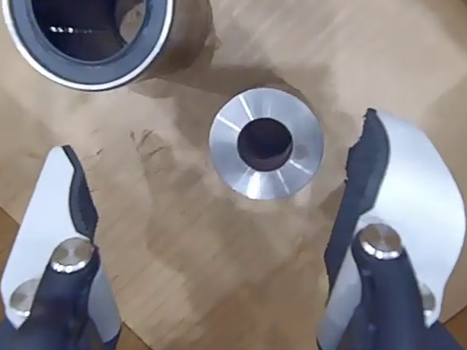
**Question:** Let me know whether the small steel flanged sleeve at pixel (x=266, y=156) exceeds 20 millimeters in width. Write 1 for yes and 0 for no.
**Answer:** 1

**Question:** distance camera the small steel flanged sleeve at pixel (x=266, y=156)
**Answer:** 5.9 inches

